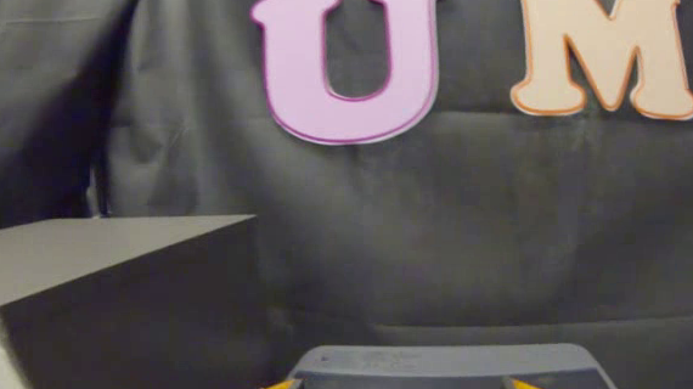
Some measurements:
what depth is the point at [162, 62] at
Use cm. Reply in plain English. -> The point at [162, 62] appears at a camera distance of 60.6 centimetres.
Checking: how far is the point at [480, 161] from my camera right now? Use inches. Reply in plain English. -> From the lens, the point at [480, 161] is about 20.9 inches away.
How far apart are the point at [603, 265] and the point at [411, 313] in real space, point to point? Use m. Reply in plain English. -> The point at [411, 313] lies at a distance from the point at [603, 265] of about 0.308 metres.
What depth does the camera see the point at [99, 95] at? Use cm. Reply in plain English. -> Along the camera's viewing axis, the point at [99, 95] is 58.8 centimetres out.
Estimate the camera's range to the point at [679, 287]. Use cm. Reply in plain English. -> From the viewpoint of this photo, the point at [679, 287] is 45.6 centimetres away.
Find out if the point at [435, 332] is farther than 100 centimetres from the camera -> No.
